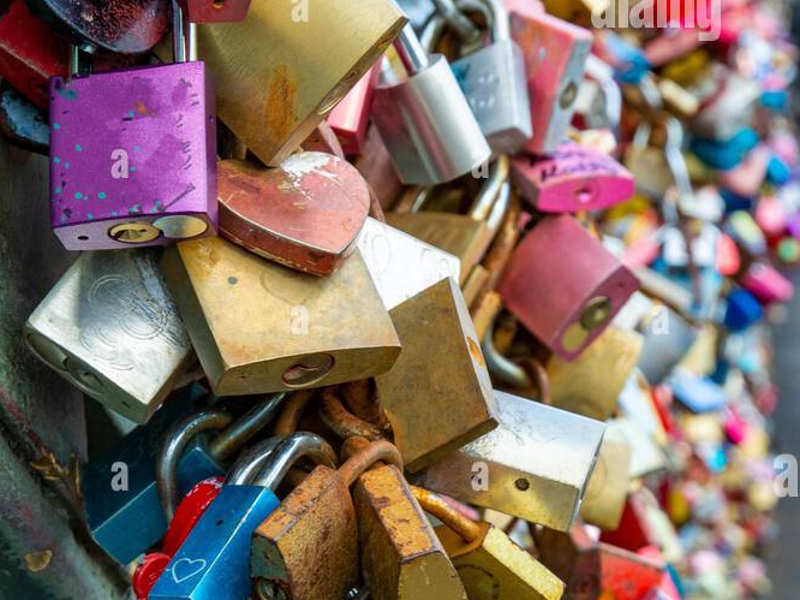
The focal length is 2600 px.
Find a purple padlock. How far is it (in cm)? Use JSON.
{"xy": [135, 154], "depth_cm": 56.6}
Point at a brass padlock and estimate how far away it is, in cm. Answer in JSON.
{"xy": [297, 39], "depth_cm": 58.7}
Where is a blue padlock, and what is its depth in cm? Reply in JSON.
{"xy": [226, 578], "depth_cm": 56.6}
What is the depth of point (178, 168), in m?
0.56
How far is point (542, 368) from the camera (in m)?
0.76
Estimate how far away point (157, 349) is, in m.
0.58
